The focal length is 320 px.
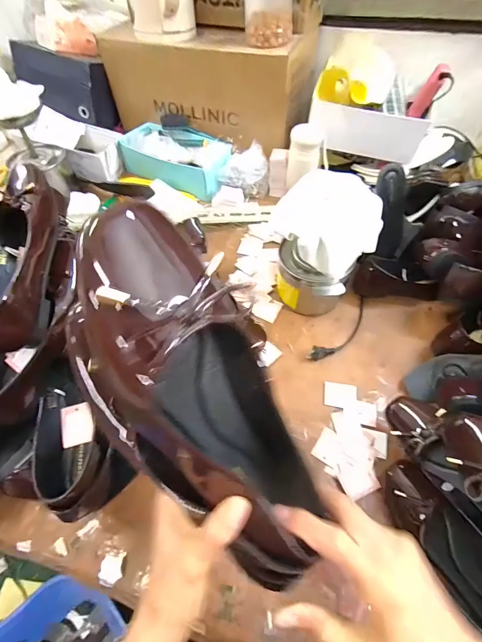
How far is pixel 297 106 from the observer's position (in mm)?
885

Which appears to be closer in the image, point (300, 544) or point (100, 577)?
point (300, 544)

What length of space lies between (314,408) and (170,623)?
361mm

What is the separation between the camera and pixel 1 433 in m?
0.462

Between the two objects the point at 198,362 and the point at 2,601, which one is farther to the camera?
the point at 2,601

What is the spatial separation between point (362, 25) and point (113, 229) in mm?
1033

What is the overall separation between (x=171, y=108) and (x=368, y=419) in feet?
2.956

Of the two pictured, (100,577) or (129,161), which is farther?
(129,161)

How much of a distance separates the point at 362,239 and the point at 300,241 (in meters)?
0.100

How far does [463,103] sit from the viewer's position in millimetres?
869

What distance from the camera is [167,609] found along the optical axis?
216 mm

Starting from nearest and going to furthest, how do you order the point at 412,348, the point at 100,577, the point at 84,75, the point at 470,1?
1. the point at 100,577
2. the point at 412,348
3. the point at 470,1
4. the point at 84,75

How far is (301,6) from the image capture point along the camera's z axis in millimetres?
697

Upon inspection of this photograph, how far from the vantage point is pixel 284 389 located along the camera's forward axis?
0.551 metres

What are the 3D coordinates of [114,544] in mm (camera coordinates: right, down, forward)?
(-170, 301, 432)

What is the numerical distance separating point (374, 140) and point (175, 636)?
2.897 ft

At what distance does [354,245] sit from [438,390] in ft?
0.905

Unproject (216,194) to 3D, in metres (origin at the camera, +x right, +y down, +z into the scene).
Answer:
(-0.061, -0.321, 0.810)

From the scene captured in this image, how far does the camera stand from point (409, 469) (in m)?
0.447

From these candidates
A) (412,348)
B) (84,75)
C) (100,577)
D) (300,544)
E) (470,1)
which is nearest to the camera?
(300,544)

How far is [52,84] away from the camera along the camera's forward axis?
89.7cm

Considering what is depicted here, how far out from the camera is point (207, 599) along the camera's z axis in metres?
0.398

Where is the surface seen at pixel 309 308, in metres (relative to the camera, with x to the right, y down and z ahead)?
(0.133, -0.025, 0.626)
